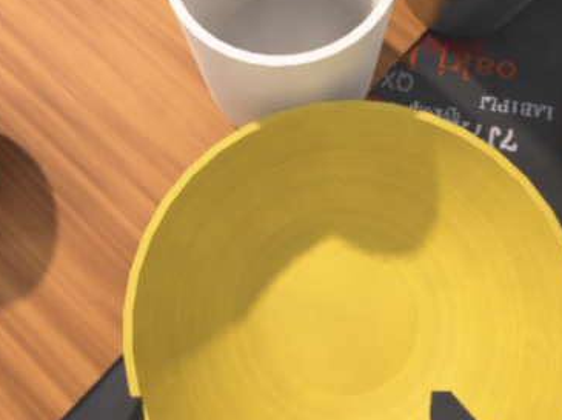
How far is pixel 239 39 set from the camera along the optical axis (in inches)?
9.48

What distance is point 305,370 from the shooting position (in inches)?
8.34

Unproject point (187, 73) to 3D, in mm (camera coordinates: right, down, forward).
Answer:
(-44, -64, 243)

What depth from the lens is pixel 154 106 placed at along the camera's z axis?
0.24m

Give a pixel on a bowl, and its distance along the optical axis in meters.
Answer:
(351,331), 0.214 meters

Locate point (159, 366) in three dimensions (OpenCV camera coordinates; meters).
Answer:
(-0.043, 0.055, 0.182)

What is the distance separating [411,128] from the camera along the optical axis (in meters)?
0.19

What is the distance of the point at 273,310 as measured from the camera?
0.22 metres

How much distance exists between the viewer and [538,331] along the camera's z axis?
182 mm

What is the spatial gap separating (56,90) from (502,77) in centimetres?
20.8

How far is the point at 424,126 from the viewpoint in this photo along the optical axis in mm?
184

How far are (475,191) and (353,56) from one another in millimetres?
69

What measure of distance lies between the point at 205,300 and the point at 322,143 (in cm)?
7.7

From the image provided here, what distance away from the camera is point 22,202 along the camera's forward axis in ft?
0.77
